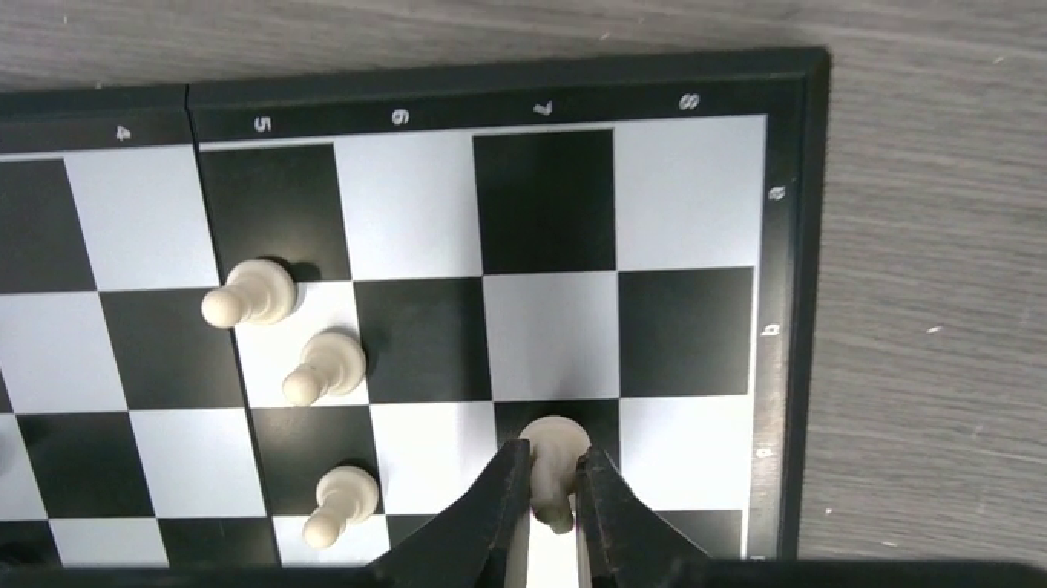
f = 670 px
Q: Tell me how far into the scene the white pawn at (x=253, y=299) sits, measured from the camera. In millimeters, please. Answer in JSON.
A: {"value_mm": 147}
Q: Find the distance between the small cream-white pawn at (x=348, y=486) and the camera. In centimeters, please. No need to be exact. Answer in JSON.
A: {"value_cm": 17}
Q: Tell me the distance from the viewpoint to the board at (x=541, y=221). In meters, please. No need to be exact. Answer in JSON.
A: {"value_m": 0.15}
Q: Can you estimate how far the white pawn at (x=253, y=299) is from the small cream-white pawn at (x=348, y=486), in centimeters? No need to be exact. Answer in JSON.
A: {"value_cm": 5}
